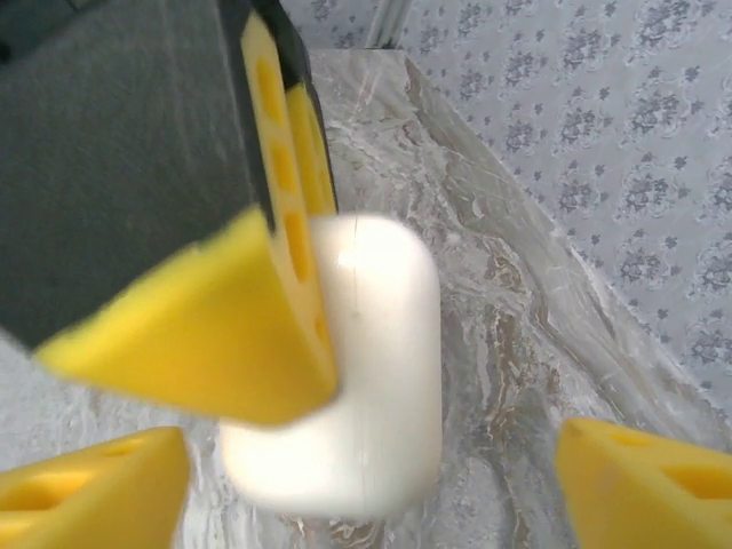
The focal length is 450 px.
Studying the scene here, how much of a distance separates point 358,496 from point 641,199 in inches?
21.43

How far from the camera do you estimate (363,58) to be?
671 millimetres

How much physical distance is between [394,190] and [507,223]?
0.15 meters

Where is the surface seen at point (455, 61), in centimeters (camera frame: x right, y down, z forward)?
(13.2, -32.0, 66.9)

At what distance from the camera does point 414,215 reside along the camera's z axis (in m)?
0.50

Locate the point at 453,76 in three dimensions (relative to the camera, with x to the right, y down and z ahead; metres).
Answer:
(0.130, -0.303, 0.680)

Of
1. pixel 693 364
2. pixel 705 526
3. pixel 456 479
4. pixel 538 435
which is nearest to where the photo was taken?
pixel 705 526

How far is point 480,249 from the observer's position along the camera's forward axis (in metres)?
0.51

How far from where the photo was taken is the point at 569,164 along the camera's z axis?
566 mm

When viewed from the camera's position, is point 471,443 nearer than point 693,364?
Yes

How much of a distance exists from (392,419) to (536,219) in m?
0.55

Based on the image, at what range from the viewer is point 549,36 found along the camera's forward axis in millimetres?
545

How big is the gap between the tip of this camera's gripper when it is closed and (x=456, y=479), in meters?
0.29

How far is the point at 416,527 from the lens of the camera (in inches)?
12.37

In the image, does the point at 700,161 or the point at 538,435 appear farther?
the point at 700,161

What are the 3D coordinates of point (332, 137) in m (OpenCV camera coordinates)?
(-0.043, -0.163, 0.536)

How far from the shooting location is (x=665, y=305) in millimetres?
511

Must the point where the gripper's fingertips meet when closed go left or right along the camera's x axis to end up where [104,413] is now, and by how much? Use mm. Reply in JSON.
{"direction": "left", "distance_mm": 176}

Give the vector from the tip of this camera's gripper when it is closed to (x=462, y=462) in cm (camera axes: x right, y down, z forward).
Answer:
(7.4, 11.4, 25.9)

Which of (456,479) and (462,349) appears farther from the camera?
(462,349)

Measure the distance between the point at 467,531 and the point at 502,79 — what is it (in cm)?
55.2

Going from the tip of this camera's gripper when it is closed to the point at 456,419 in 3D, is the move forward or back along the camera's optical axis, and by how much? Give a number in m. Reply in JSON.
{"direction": "forward", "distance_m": 0.280}

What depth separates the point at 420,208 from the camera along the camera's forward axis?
51.3 centimetres

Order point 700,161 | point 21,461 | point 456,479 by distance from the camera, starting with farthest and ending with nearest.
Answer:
point 700,161, point 456,479, point 21,461

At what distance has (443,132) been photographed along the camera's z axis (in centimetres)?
62.3

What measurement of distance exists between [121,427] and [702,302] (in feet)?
1.84

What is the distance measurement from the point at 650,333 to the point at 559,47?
0.36 meters
